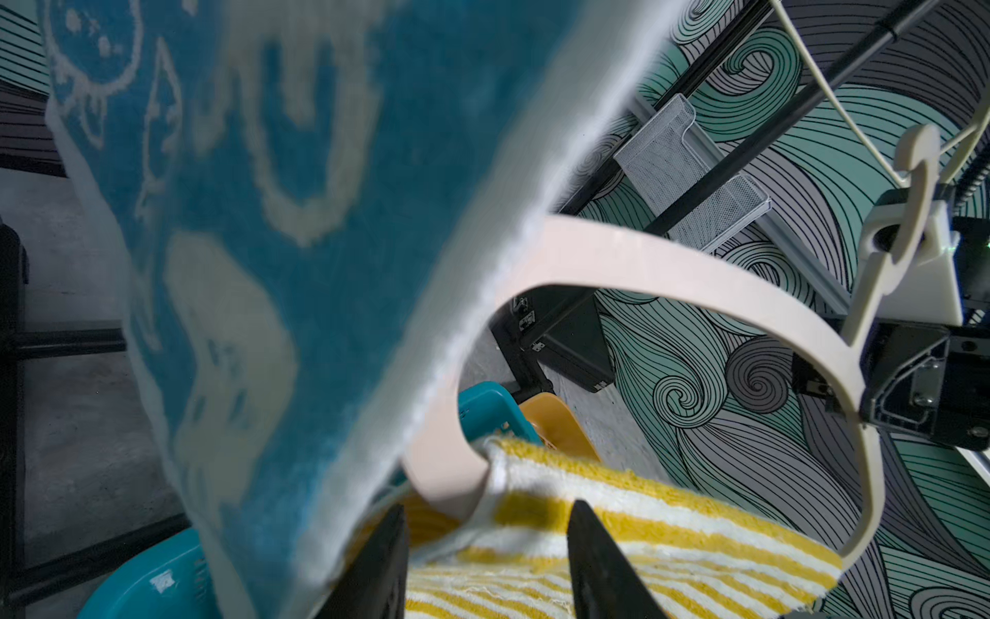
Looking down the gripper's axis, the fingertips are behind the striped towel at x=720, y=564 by 4 centimeters.
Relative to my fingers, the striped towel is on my right.
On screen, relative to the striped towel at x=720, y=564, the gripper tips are higher.
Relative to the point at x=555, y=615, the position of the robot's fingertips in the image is higher.
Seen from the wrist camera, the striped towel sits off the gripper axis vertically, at 9 centimeters down.
